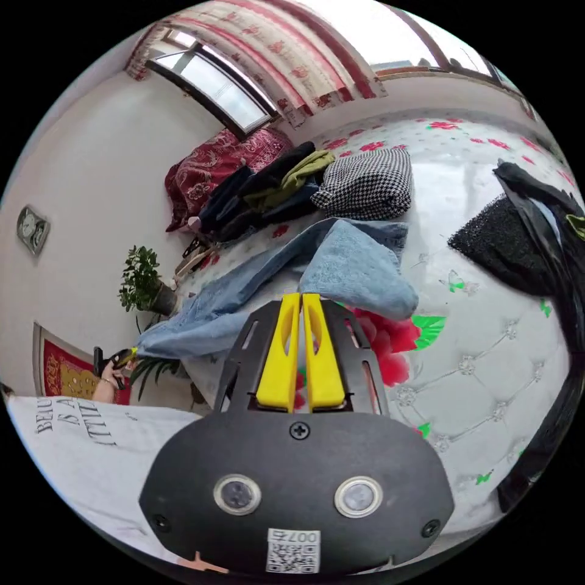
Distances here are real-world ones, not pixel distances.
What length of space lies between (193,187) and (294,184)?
0.99 m

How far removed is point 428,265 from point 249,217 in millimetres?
726

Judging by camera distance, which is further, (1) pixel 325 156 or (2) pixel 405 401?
(1) pixel 325 156

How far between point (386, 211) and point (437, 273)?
215mm

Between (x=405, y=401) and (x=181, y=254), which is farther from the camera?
(x=181, y=254)

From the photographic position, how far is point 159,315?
3.865 ft

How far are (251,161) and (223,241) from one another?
2.695 ft

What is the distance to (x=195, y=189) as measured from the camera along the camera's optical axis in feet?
3.12

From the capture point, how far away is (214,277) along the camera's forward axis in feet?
2.69

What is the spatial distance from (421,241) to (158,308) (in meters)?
1.27

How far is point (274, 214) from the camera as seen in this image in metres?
0.65

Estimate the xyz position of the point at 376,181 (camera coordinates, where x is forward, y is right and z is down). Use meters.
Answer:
(0.331, 0.202, -0.288)

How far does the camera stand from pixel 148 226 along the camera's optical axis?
103.6cm

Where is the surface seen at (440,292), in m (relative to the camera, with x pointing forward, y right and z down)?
(0.251, 0.277, -0.013)

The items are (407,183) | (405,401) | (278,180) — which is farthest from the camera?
(278,180)

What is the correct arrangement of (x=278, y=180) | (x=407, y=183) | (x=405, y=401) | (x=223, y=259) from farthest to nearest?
(x=223, y=259), (x=278, y=180), (x=407, y=183), (x=405, y=401)

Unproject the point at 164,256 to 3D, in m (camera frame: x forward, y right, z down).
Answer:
(1.178, -1.089, -0.361)

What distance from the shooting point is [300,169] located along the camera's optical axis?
0.47m

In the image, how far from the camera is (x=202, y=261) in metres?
1.06

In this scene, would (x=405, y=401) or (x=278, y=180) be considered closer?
(x=405, y=401)

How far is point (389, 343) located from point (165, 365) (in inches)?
63.63

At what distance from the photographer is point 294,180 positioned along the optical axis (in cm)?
42.8

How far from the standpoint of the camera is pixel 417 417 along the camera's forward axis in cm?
18.8
